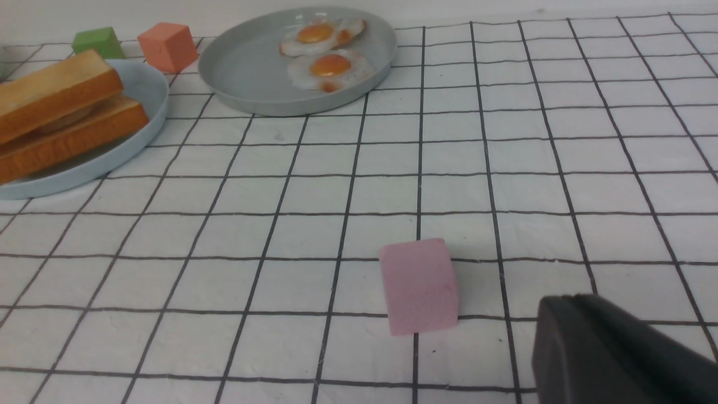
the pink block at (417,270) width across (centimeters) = 3.5
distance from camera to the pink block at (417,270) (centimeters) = 25.2
